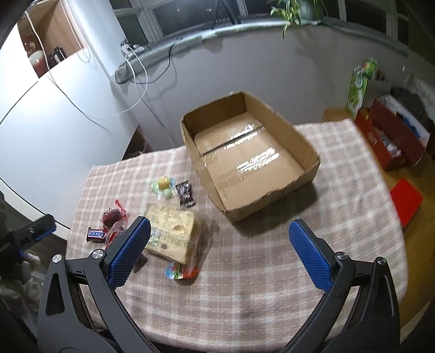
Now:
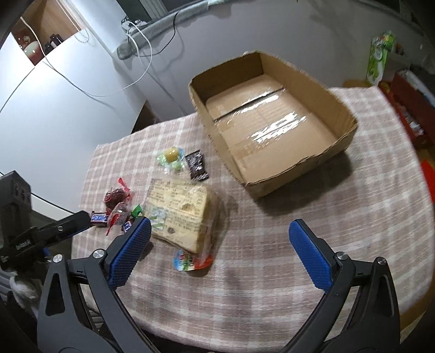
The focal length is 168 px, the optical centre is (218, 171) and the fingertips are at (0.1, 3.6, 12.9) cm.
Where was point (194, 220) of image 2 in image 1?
[183, 238]
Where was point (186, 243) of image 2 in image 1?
[177, 256]
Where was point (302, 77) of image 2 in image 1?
[277, 118]
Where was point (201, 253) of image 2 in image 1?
[189, 265]
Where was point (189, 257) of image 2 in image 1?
[179, 268]
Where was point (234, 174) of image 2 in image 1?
[215, 202]
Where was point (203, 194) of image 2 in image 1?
[191, 218]
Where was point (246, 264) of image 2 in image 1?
[226, 274]
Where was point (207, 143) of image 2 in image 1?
[194, 175]
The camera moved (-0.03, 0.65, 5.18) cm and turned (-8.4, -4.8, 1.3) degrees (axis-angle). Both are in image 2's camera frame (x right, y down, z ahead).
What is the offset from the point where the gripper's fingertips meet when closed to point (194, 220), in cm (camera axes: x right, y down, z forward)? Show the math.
Match in image 1: (183, 238)
Lens distortion: small
Corrected for the turn = (183, 238) rotated by (8.4, 4.8, -1.3) degrees = (200, 211)
Disparity in y = 211 − 220 = -9 px, too small to triangulate
Depth by eye ≈ 18.3 cm
Right of the camera ≈ -2.7 cm
Down from the camera ≈ 5.6 cm
Offset = (right, down, depth) − fingertips = (-2.7, 5.6, 18.3) − (0.1, 3.6, 12.9) = (-2.8, 2.0, 5.4) cm
Would closing now pinch that exact spot? no
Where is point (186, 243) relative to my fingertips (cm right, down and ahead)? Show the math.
Match in image 1: (177, 256)
Lens distortion: too large to triangulate
Depth by eye ≈ 17.5 cm
Right of the camera ≈ -3.6 cm
Down from the camera ≈ 8.1 cm
Offset = (right, down, depth) − fingertips = (-3.6, 8.1, 17.5) − (0.1, 3.6, 12.9) = (-3.7, 4.5, 4.6) cm
Would closing now pinch that exact spot? no
